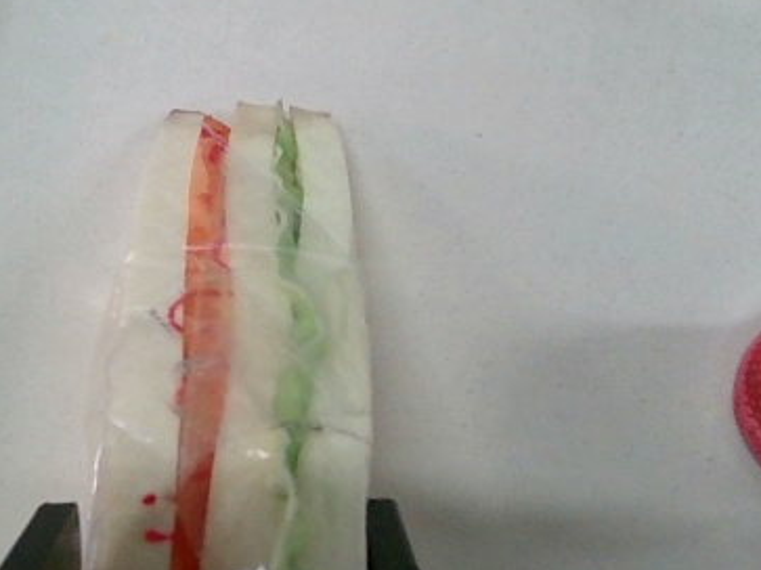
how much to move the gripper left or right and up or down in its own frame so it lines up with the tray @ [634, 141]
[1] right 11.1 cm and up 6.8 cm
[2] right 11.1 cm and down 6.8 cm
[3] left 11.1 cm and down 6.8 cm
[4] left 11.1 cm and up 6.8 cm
[1]

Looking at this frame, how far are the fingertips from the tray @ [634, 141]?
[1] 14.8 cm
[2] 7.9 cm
[1]

